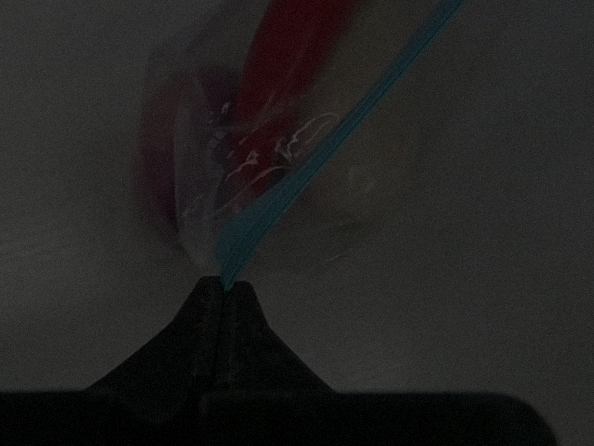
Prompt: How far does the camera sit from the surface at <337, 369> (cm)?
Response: 29.1 centimeters

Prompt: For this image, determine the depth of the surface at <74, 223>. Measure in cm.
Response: 25.9 centimeters

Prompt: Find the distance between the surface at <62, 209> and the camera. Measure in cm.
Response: 25.8 centimeters

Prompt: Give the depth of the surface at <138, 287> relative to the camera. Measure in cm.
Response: 26.5 centimeters

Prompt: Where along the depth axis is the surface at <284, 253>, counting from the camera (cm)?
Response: 28.9 centimeters

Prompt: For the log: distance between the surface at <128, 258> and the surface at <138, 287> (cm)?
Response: 1.5 centimeters

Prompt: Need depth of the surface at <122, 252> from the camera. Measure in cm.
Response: 26.5 centimeters

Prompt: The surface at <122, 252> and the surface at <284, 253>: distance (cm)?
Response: 8.1 centimeters

